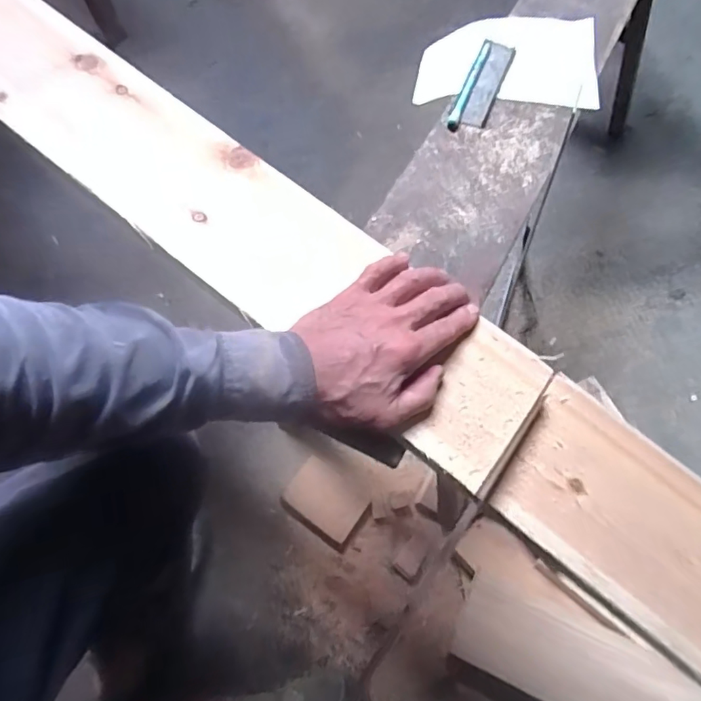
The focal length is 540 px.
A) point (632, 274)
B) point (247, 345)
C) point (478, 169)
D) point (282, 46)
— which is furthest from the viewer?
point (282, 46)

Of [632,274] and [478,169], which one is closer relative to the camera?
[478,169]

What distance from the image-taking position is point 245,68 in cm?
127.4

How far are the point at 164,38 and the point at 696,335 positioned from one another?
4.599ft

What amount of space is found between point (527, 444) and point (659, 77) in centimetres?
133.6

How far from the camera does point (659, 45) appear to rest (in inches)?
53.64

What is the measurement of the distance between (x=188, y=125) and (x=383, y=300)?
264 millimetres

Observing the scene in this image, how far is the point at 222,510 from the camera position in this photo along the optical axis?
33.70 inches

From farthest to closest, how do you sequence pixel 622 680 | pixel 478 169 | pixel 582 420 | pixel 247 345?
pixel 622 680 > pixel 478 169 > pixel 582 420 > pixel 247 345

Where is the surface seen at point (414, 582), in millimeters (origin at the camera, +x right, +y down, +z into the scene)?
(99, 358, 827)

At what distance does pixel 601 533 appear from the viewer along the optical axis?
39.2 centimetres

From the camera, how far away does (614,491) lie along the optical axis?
15.99 inches

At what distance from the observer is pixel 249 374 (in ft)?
1.143

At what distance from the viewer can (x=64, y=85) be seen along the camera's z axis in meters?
0.499

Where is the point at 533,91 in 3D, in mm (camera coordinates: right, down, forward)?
(216, -305, 629)

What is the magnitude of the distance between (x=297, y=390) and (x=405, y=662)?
1.993ft

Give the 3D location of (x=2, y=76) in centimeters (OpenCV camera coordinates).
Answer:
(-32.3, -25.4, 49.7)

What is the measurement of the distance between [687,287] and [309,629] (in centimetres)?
97.0

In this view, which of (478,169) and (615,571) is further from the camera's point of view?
(478,169)

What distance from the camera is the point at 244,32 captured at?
1.297 meters

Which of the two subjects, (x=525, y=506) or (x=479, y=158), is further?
(x=479, y=158)

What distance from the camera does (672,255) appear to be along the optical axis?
1.117 meters

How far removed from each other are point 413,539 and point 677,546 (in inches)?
19.86
